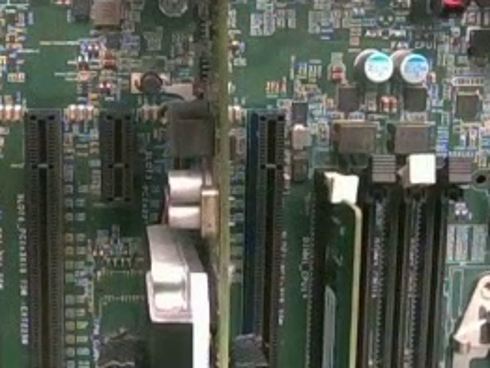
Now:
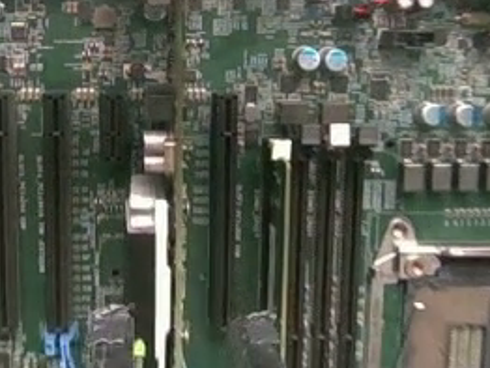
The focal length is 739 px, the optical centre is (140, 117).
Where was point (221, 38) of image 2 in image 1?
[261, 39]
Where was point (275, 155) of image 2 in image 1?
[337, 197]
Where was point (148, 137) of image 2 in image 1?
[176, 179]
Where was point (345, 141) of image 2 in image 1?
[428, 177]
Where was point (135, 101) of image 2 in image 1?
[148, 123]
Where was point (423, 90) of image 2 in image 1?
out of view
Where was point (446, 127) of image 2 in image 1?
out of view
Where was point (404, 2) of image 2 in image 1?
out of view
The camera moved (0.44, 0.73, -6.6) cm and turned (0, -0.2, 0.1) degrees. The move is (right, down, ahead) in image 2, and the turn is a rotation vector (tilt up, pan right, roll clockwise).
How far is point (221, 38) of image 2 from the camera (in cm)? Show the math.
In image 1: (261, 39)
Lens distortion: small
Without the rotation = (261, 39) rotated by (0, 0.2, -0.1) degrees = (264, 39)
Shift in x = 264 - 221 = 43 px
Pixels from centre = 264 - 140 = 124 px
Depth = (focal length · move right - pixels from centre · move ahead) / shift = (739 · 0.44 - 124 · (-6.6)) / 43 = (325.16 - (-818.4)) / 43 = 1143.56 / 43 = 26.6 cm
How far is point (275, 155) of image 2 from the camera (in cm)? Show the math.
In image 1: (337, 197)
Lens distortion: small
Without the rotation = (337, 197) rotated by (0, 0.2, -0.1) degrees = (340, 197)
Shift in x = 340 - 275 = 65 px
Pixels from centre = 340 - 140 = 200 px
Depth = (focal length · move right - pixels from centre · move ahead) / shift = (739 · 0.44 - 200 · (-6.6)) / 65 = (325.16 - (-1320)) / 65 = 1645.16 / 65 = 25.3 cm
